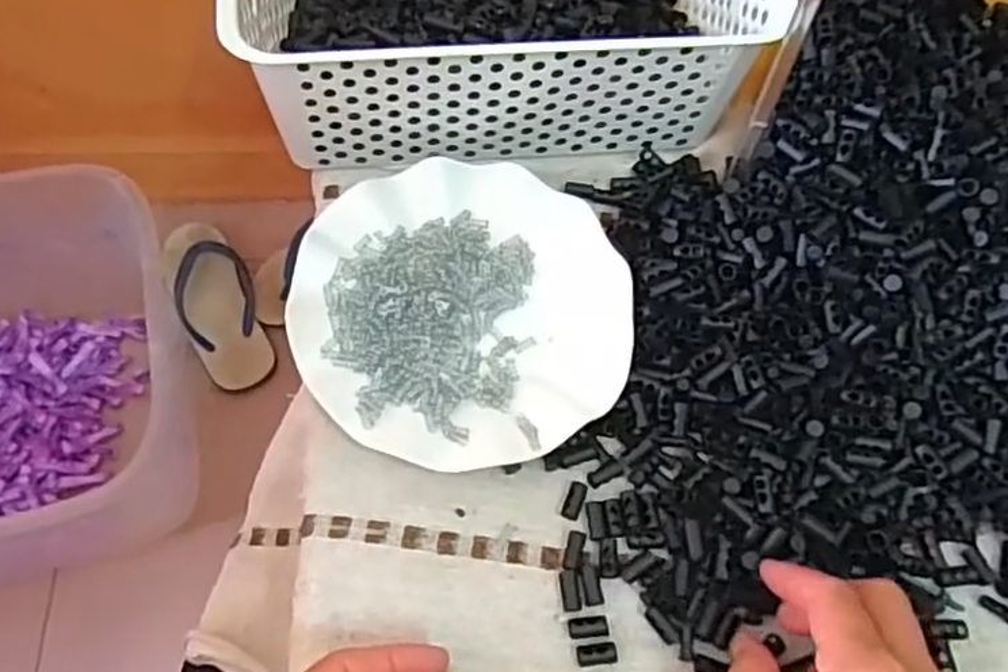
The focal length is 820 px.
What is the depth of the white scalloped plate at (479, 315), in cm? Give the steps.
Endpoints: (284, 313), (634, 313)
Physical size ≈ 19.7 cm
Size in the image = 634 - 284 = 350 px
Distance from the camera = focal length × physical size / size in the image = 820 × 19.7 / 350 = 46.2 cm
